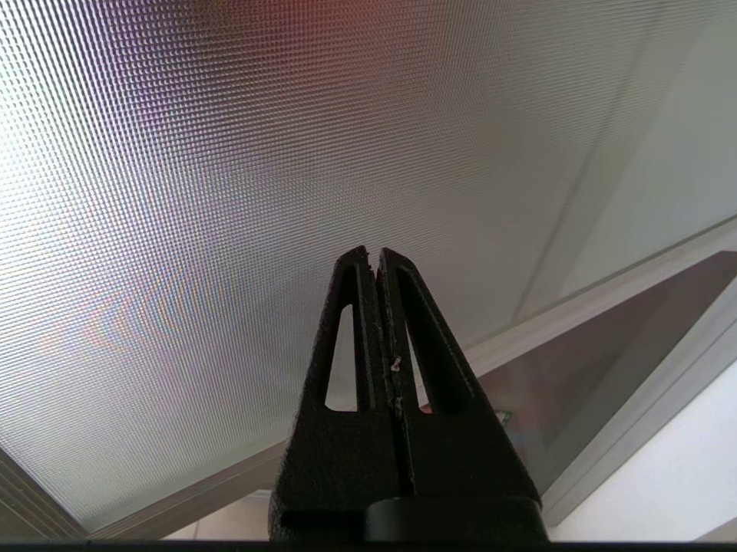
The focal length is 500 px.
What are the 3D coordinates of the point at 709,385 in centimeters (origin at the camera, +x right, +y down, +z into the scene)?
(39.5, 12.7, 60.7)

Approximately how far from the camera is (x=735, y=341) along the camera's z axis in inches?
21.53

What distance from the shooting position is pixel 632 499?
74.4cm

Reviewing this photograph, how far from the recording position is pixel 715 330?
537 mm

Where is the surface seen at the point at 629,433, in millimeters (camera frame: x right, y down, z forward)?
(350, 213, 697)

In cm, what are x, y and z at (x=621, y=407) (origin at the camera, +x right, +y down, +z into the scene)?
(32.0, 16.8, 65.8)

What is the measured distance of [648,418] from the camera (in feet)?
2.18

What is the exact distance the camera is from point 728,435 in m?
0.58

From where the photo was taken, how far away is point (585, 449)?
75.2cm

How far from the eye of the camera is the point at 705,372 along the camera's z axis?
0.59 m

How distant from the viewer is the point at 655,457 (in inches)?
27.66

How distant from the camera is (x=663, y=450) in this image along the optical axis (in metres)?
0.69
